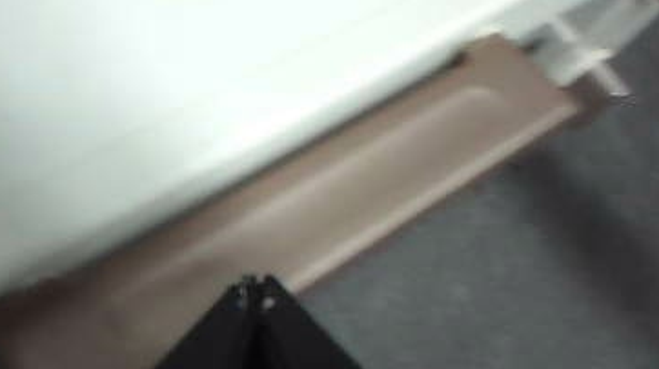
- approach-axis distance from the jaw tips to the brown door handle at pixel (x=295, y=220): 43 mm.
